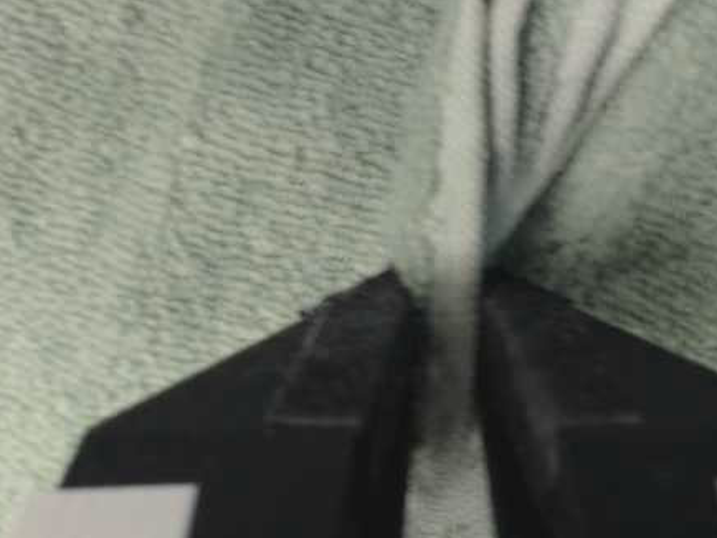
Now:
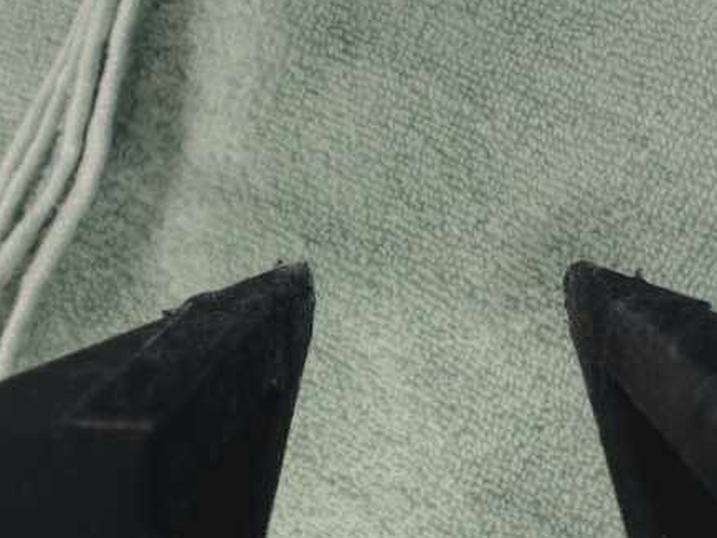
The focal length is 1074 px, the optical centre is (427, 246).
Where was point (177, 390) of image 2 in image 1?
on the gripper
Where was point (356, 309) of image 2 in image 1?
out of view
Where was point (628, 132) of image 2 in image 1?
out of view
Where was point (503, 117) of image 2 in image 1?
out of view
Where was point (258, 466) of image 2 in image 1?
on the gripper
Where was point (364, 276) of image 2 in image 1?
out of view
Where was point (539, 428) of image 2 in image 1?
out of view
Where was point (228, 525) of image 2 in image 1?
on the gripper
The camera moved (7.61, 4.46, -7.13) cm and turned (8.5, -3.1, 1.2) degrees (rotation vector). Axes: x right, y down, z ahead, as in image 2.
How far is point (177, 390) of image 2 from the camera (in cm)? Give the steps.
In image 1: it moves with the camera, so can't triangulate
Estimated depth ≈ 9.9 cm
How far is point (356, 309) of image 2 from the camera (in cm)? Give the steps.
In image 1: out of view, so can't triangulate
Estimated depth ≈ 23.2 cm
